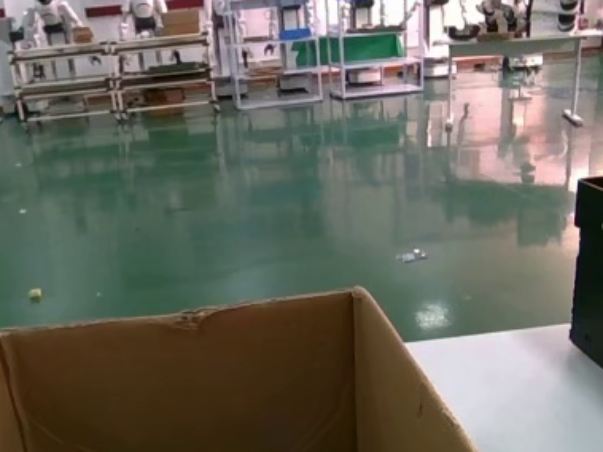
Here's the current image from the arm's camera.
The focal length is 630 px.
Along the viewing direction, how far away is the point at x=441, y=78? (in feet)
22.2
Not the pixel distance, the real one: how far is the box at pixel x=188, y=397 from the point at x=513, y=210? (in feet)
10.8
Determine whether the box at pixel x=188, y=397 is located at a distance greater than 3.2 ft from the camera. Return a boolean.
False
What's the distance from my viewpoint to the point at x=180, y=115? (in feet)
20.6
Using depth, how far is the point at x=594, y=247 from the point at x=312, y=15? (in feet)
20.7
